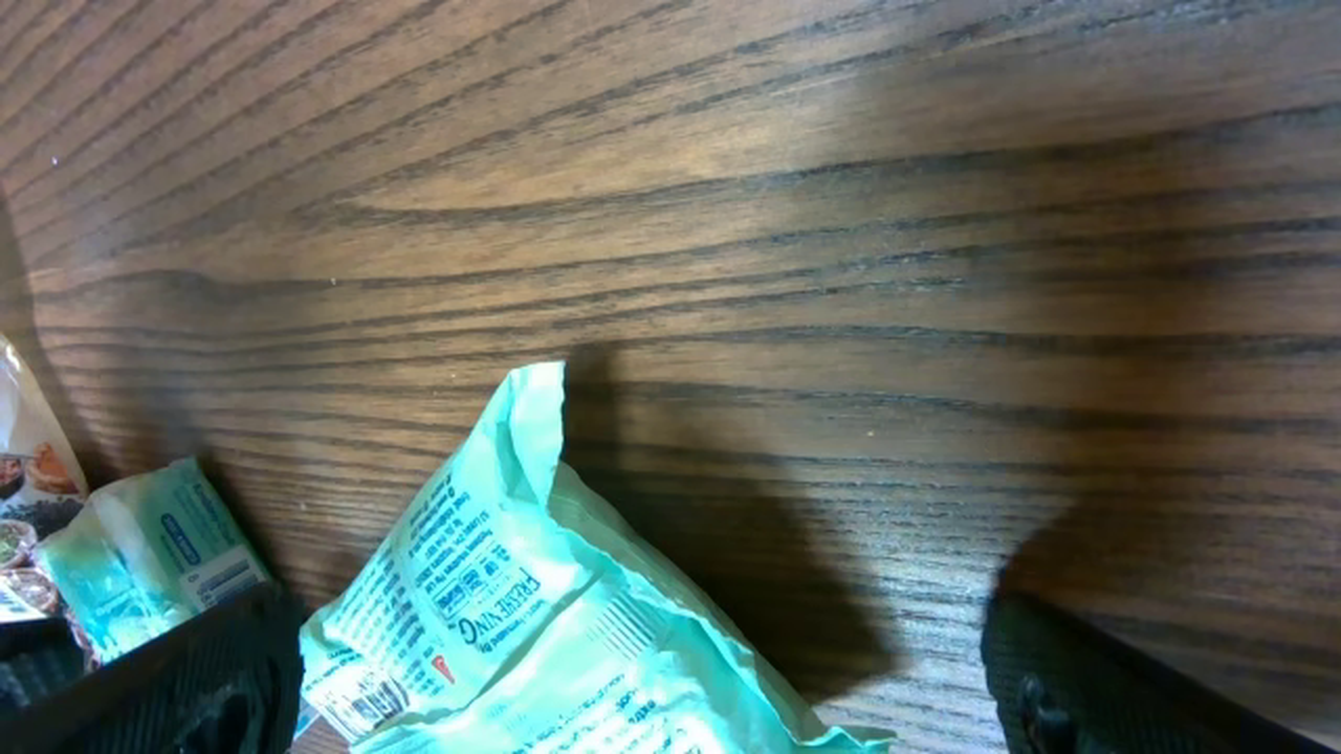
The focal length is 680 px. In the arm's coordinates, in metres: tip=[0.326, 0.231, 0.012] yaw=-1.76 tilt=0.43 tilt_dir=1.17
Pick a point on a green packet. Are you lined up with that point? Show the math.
Green packet: at (518, 635)
Where the gripper would land: (663, 622)
Offset right in the picture ≈ -0.021 m
Offset up in the picture ≈ -0.004 m
Picture right, in the arm's axes = (cos(yaw), sin(yaw)) = (cos(-1.76), sin(-1.76)) = (-0.188, -0.982)
Picture up, in the arm's axes = (-sin(yaw), cos(yaw)) = (0.982, -0.188)
Move = offset right × picture right + offset up × picture up = -0.021 × (-0.188, -0.982) + (-0.004) × (0.982, -0.188) = (0.000, 0.021) m
Target = tip + move = (0.326, 0.231) + (0.000, 0.021) = (0.326, 0.252) m
Length of the move = √(0.000² + 0.021²) = 0.021 m
Lined up (within 0.02 m)? 0.021 ≥ 0.02, so no
